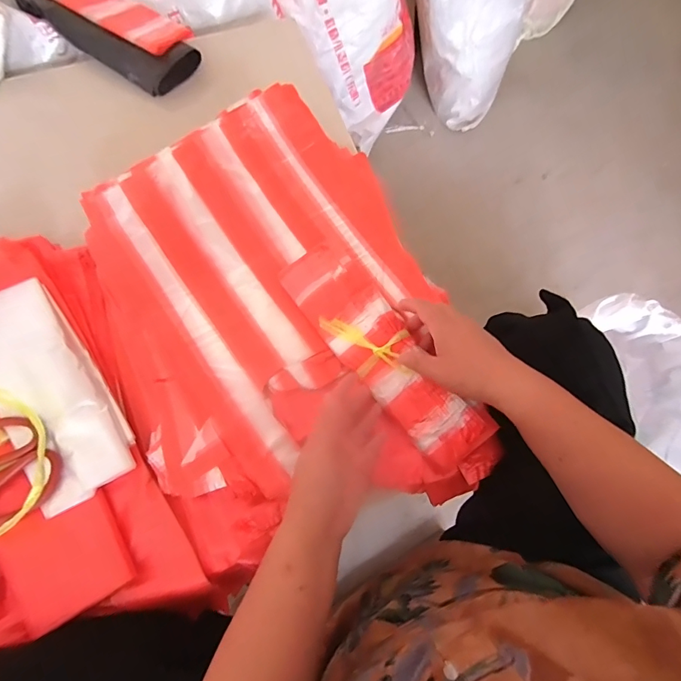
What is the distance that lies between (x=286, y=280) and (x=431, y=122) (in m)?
0.911

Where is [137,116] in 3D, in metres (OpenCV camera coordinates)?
(-0.314, -0.348, 0.680)

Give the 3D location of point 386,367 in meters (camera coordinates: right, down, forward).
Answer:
(0.054, 0.032, 0.467)

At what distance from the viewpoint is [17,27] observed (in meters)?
0.669

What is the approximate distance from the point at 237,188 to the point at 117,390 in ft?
0.971

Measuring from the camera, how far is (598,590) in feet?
1.218

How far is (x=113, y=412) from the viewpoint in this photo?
19.15 inches

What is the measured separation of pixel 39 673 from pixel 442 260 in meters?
0.991

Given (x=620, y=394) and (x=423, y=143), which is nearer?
(x=620, y=394)

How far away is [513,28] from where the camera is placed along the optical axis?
995 millimetres

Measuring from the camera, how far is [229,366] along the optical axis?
1.616 ft

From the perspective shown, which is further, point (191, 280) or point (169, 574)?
point (191, 280)

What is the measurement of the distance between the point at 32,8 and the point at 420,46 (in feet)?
2.835

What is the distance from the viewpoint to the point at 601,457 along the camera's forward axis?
0.339 metres

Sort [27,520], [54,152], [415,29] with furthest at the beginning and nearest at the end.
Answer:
[415,29] → [54,152] → [27,520]

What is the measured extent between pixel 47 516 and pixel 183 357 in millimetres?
210

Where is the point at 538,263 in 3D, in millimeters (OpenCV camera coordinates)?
(474, -182, 958)

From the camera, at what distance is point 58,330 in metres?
0.502

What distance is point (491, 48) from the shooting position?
40.20 inches

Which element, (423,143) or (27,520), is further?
(423,143)

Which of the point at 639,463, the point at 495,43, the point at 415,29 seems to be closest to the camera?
the point at 639,463

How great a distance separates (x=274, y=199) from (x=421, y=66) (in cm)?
90.3

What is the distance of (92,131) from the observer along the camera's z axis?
660 mm
